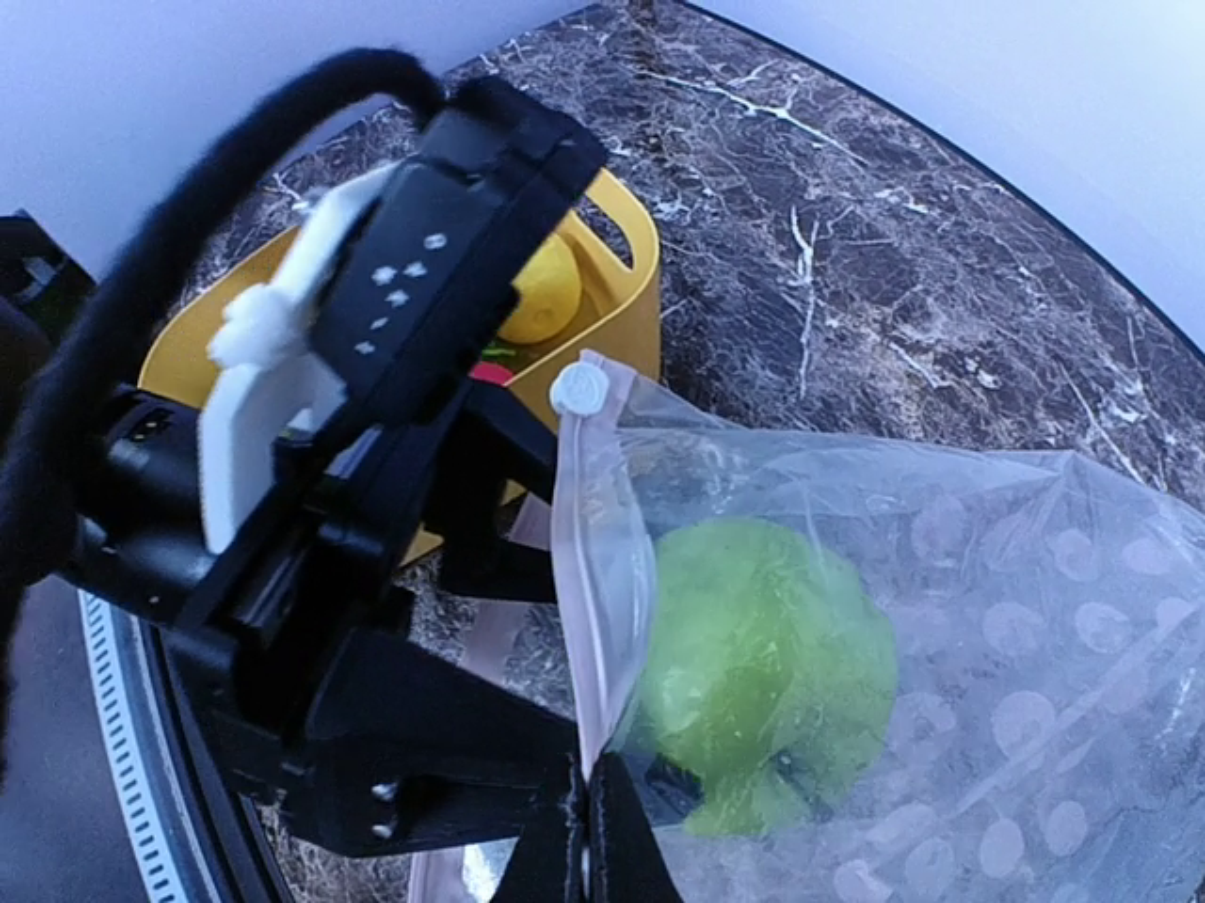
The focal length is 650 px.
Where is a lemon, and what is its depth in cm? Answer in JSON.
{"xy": [550, 281], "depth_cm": 37.9}
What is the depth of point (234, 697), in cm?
9.2
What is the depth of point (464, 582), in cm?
19.0
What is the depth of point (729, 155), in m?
0.49
